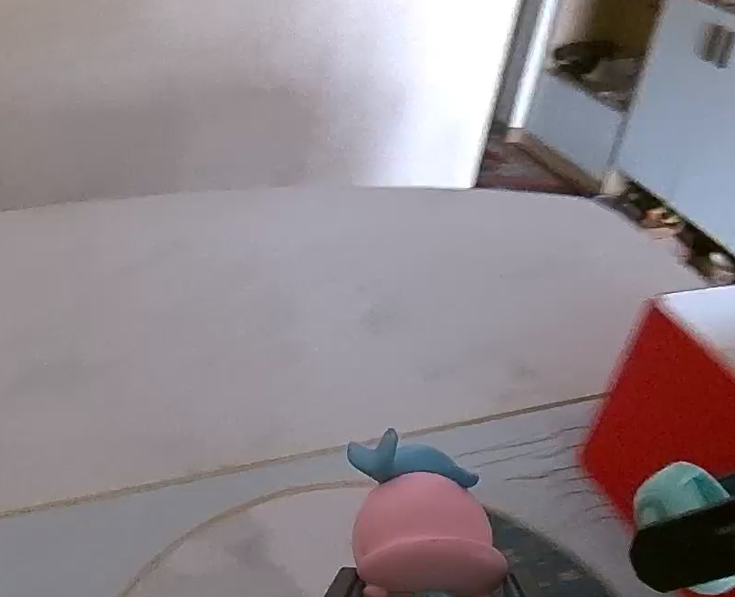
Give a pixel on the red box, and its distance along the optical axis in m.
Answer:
(679, 434), 0.269 m

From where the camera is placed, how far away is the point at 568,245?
21.87 inches

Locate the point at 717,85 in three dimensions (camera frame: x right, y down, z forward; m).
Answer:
(1.127, -0.759, 2.001)

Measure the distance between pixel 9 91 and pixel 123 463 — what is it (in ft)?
2.924

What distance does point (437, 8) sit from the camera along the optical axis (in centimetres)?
115.6

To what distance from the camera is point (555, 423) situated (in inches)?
14.38

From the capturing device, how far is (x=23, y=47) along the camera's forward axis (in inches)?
36.08

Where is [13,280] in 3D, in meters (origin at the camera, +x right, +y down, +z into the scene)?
(-0.232, -0.020, 0.409)

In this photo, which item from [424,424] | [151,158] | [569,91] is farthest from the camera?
[569,91]

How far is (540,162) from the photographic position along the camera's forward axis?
2868mm

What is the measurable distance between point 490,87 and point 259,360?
1066 millimetres

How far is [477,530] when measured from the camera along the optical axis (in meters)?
0.141

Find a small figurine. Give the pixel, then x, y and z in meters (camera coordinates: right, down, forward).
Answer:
[431,588], at (0.013, 0.060, 0.134)

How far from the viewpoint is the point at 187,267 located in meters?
0.443

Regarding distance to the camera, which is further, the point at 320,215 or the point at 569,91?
the point at 569,91

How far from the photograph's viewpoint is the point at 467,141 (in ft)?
4.414

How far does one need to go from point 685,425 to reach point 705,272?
213.7 centimetres

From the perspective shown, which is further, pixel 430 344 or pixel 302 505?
pixel 430 344

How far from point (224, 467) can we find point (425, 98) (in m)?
1.070
